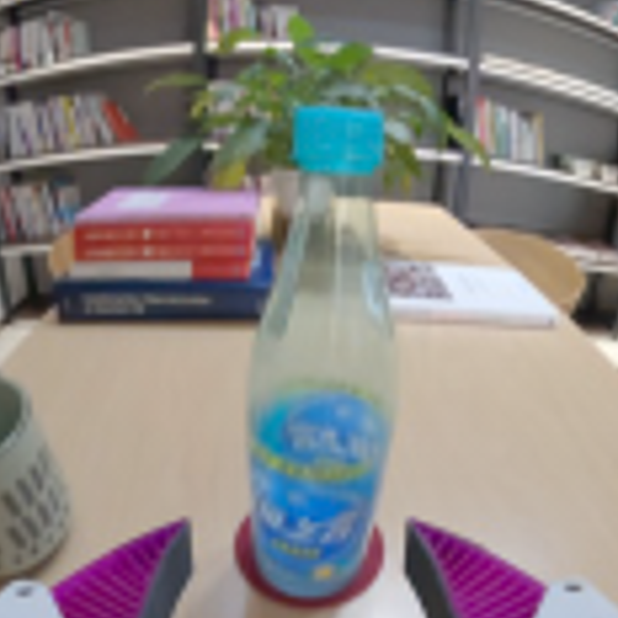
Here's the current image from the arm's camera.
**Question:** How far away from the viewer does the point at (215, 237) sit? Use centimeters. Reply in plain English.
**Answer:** Maybe 48.1 cm.

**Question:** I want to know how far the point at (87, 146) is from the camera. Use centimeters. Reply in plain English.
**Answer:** About 183.0 cm from the camera.

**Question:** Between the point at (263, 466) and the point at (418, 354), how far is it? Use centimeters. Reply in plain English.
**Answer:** Roughly 31.3 cm in a straight line.

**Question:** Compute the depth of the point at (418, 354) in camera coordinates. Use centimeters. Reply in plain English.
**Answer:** Roughly 46.5 cm.

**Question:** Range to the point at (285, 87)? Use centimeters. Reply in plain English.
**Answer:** Around 62.0 cm.

